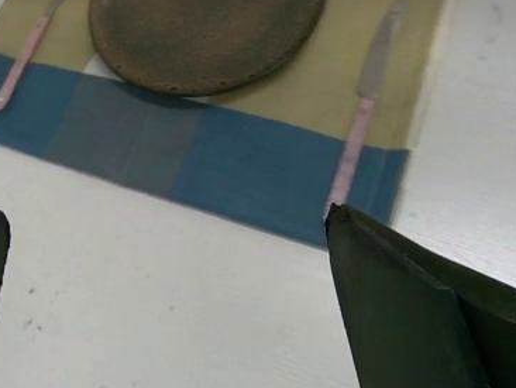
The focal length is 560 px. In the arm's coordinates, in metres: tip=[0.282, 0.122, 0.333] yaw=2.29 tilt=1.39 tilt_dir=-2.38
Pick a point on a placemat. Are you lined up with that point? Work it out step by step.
Placemat: pixel (247, 155)
Where the gripper would land if lowered straight down: (282, 371)
Offset right in the image ≈ -0.013 m
Offset up in the image ≈ 0.175 m
Image right, in the arm's axes = (cos(yaw), sin(yaw)) = (cos(2.29), sin(2.29)) = (-0.659, 0.752)
Image up, in the arm's axes = (-sin(yaw), cos(yaw)) = (-0.752, -0.659)
Move = offset right × image right + offset up × image up = -0.013 × (-0.659, 0.752) + 0.175 × (-0.752, -0.659) = (-0.123, -0.125) m
New position = tip + move = (0.282, 0.122) + (-0.123, -0.125) = (0.159, -0.003) m
Length of the move = √((-0.123)² + (-0.125)²) = 0.175 m
Lined up (within 0.02 m)? 0.175 ≥ 0.02, so no
